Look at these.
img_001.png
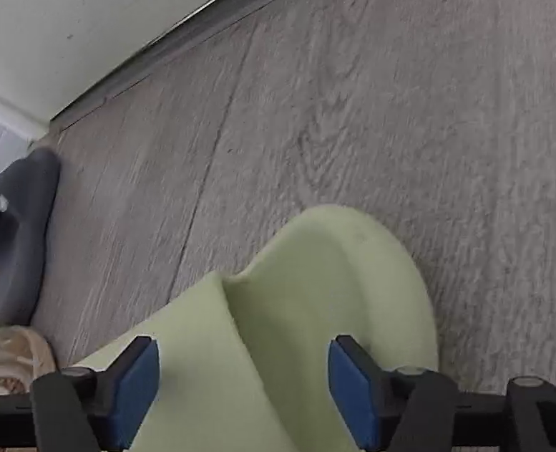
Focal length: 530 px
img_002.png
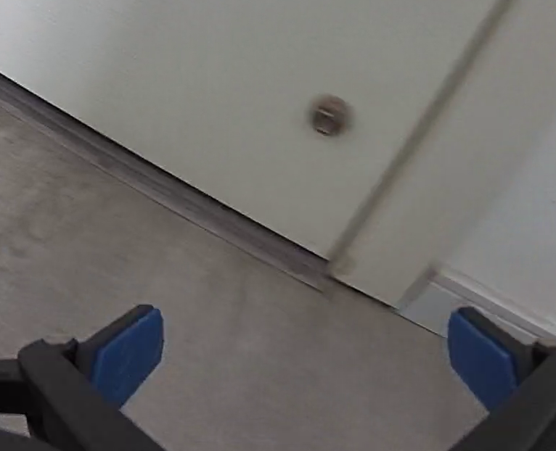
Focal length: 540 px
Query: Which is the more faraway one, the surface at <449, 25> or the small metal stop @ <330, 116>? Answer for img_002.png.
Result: the small metal stop @ <330, 116>
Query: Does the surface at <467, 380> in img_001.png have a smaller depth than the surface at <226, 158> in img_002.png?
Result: yes
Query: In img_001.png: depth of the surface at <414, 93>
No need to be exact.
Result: 242 mm
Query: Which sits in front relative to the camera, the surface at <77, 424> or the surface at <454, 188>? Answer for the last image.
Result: the surface at <77, 424>
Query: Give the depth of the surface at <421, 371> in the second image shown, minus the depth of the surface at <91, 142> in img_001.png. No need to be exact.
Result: -154 mm
